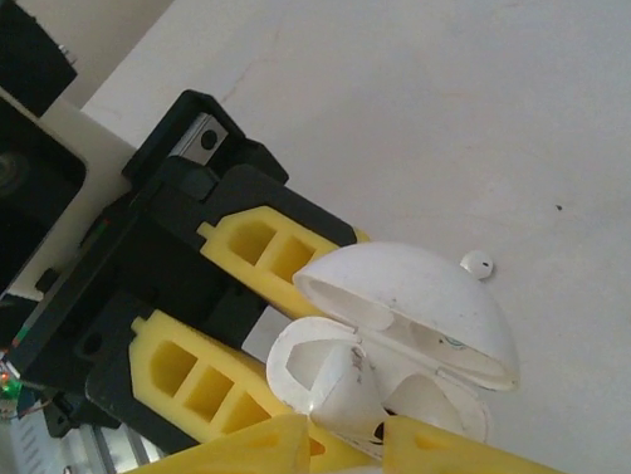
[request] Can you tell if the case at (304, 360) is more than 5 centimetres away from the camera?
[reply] yes
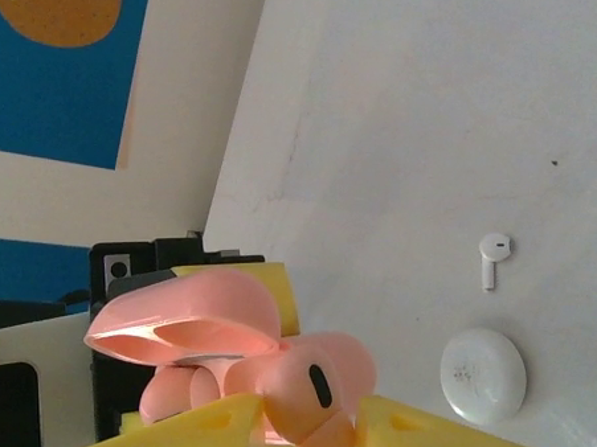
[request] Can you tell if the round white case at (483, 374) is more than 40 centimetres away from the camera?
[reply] no
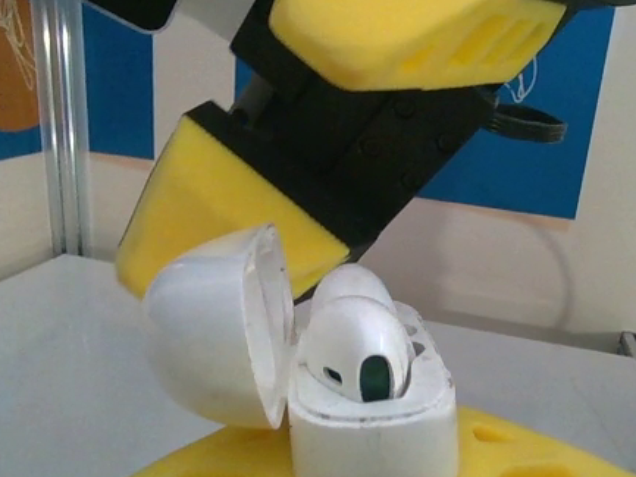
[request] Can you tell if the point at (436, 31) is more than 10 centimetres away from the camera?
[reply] no
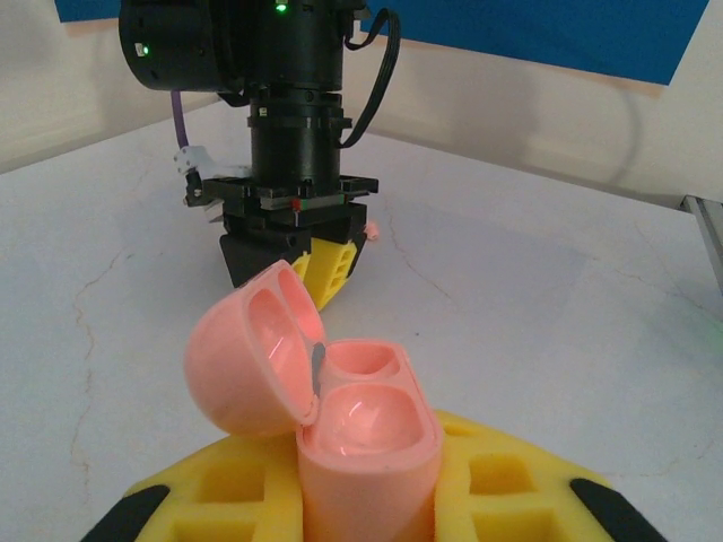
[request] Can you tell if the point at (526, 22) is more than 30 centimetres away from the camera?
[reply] yes
